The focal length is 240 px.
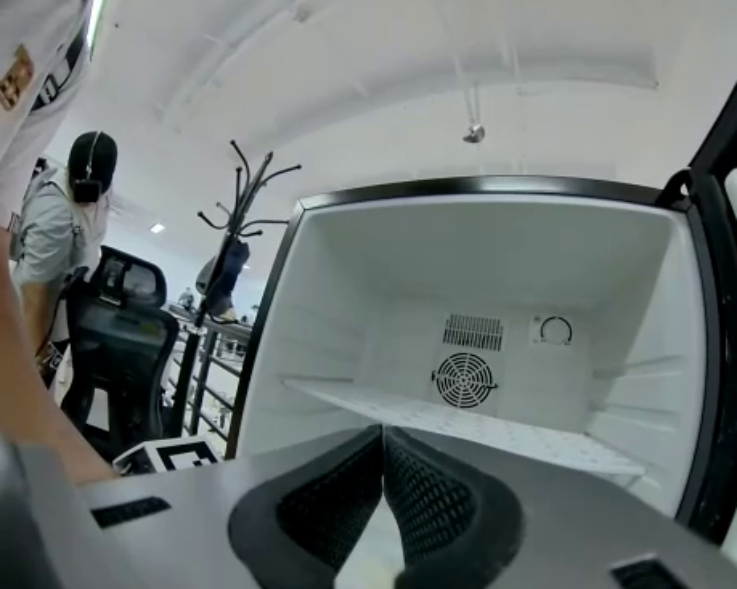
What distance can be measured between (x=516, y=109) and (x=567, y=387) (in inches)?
126.92

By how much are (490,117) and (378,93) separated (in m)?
1.345

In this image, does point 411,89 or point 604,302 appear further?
point 411,89

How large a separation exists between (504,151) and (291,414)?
11.660ft

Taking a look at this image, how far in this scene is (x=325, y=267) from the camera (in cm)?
37.7

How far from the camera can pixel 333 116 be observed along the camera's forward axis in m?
2.794

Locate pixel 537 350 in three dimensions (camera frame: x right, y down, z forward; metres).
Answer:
(0.265, 0.087, 0.329)

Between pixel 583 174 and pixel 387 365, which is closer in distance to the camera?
pixel 387 365

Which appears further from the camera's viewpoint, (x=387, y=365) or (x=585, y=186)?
(x=387, y=365)

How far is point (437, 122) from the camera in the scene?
2.545 meters

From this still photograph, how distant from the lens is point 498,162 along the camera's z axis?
2766 mm

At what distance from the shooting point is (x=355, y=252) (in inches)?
15.18

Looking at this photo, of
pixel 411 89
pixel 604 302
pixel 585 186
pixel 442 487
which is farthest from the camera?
pixel 411 89

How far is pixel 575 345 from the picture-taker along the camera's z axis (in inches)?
11.83

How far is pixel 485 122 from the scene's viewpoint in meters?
2.388

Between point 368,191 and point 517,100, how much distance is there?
3.143 metres

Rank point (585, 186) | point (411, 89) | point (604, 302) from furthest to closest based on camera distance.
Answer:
point (411, 89), point (604, 302), point (585, 186)

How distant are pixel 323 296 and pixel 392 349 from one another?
158 millimetres

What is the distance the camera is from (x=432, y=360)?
1.286ft

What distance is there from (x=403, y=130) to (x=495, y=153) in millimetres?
1206

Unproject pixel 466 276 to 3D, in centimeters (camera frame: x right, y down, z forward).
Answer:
(14.7, -2.7, 35.0)

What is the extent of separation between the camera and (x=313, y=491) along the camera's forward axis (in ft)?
0.200

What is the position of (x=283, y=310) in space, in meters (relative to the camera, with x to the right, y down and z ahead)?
(-0.119, 0.022, 0.330)
